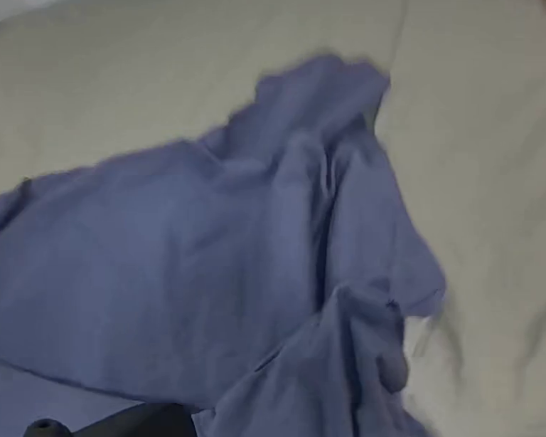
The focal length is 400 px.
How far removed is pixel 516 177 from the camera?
29.3cm

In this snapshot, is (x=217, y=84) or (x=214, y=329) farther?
(x=217, y=84)

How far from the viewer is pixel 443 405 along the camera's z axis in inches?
7.87

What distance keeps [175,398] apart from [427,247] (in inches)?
7.39

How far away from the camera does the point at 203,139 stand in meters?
0.361

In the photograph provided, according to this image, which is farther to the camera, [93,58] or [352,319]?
[93,58]

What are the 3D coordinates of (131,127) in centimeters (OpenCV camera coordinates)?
(-15.0, -9.1, 40.7)

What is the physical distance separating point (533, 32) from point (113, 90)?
0.575m

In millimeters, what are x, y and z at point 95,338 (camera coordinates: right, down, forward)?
(-127, 80, 264)

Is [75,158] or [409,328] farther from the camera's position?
[75,158]

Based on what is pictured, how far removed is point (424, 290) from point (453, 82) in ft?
0.869

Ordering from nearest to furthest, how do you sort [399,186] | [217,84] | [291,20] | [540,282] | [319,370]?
[319,370] < [540,282] < [399,186] < [217,84] < [291,20]

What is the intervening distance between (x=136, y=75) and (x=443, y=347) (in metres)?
0.457

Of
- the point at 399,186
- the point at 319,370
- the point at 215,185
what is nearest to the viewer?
the point at 319,370

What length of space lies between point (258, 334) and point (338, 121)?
0.625ft

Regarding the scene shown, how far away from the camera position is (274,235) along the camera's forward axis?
0.263 meters

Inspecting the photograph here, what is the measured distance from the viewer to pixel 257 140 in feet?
1.104

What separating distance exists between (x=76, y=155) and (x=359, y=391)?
36.1cm

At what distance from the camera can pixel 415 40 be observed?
0.451 meters

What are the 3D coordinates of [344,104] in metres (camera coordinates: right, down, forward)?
(0.061, -0.103, 0.350)

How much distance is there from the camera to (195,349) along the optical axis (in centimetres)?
24.8

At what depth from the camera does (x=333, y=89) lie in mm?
367

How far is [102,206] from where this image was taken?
33.6 cm
